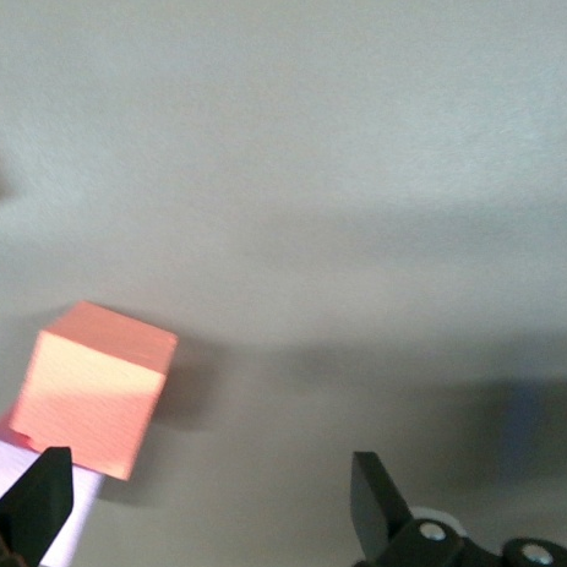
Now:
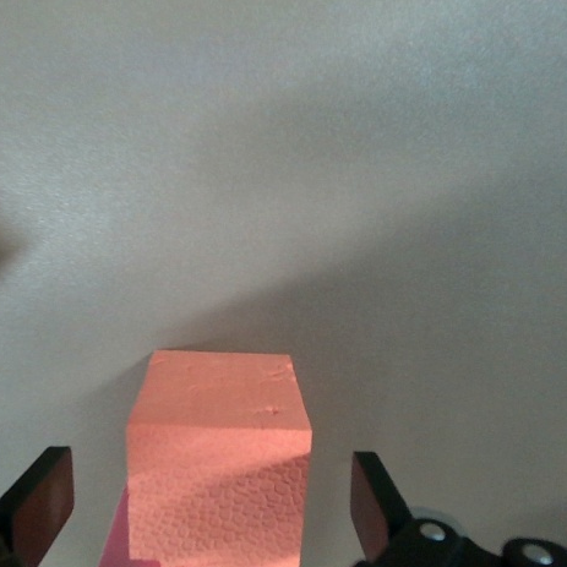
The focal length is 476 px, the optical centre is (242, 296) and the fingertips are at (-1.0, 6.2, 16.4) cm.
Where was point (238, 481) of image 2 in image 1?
[104, 395]
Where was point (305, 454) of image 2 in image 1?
[156, 391]
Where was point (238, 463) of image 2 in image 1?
[108, 382]
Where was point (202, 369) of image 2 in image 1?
[109, 321]
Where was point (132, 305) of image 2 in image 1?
[75, 262]
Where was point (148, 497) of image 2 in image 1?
[40, 388]
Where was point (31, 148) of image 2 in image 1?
[41, 128]
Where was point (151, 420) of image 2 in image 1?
[60, 335]
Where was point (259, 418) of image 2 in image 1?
[134, 357]
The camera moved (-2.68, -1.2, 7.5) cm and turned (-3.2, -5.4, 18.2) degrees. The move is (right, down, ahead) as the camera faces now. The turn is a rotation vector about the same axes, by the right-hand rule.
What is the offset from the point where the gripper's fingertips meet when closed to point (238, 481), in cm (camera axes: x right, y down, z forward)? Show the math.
In image 1: (104, 395)
Lens distortion: small
With the camera's turn undone = (104, 395) rotated by (3.2, 5.4, -18.2) degrees = (184, 396)
Shift in y = 396 - 481 = -85 px
Pixels from centre = 396 - 296 = 100 px
Depth = (focal length * move down - pixels from centre * move ahead) / shift = (476 * (-1.2) - 100 * 7.5) / (-85) = (-571.2 - 750) / (-85) = -1321.2 / (-85) = 15.5 cm
Right of the camera = (x - centre x) * depth / focal length = (238 - 242) * 15.5 / 476 = -0.1 cm
Down from the camera = (y - centre y) * depth / focal length = (481 - 296) * 15.5 / 476 = 6.0 cm
Offset = (right, down, depth) - fingertips = (-0.1, 6.0, 15.5) - (-1.0, 6.2, 16.4) = (0.9, -0.2, -0.9) cm
Is that point where the fingertips would close? yes
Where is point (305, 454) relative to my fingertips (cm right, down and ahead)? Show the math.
In image 1: (156, 391)
Lens distortion: small
With the camera's turn undone = (156, 391) rotated by (3.2, 5.4, -18.2) degrees = (231, 378)
Shift in y = 378 - 454 = -76 px
Pixels from centre = 378 - 296 = 82 px
Depth = (focal length * move down - pixels from centre * move ahead) / shift = (476 * (-1.2) - 82 * 7.5) / (-76) = (-571.2 - 615) / (-76) = -1186.2 / (-76) = 15.6 cm
Right of the camera = (x - centre x) * depth / focal length = (305 - 242) * 15.6 / 476 = 2.1 cm
Down from the camera = (y - centre y) * depth / focal length = (454 - 296) * 15.6 / 476 = 5.2 cm
Offset = (right, down, depth) - fingertips = (2.1, 5.2, 15.6) - (-1.0, 6.2, 16.4) = (3.1, -1.0, -0.8) cm
Is that point where the fingertips would close? maybe
